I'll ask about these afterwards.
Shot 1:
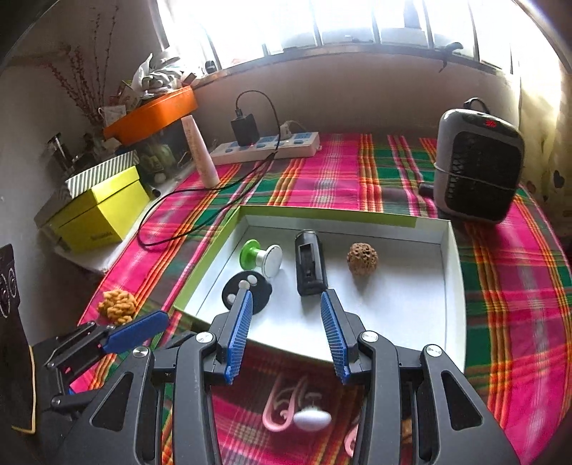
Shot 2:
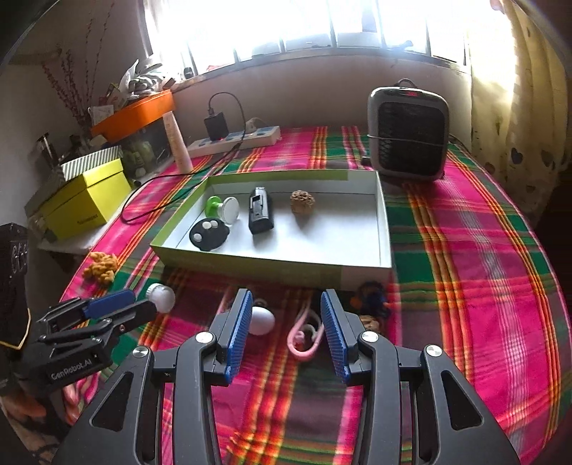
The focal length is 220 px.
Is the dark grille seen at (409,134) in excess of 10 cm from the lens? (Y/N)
Y.

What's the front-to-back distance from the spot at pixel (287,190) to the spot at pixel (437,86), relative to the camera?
9.0 cm.

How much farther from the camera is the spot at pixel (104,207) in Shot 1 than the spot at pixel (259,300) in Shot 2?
13.8 cm.

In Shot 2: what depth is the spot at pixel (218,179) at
30.5 cm.

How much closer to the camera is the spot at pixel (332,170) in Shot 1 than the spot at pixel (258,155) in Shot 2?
7.1 cm.

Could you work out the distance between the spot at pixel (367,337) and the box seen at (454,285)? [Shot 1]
12.7 cm.

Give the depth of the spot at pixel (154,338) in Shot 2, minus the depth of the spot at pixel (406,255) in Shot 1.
-2.8 cm.

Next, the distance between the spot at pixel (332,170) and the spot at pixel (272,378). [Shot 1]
30.7 cm.

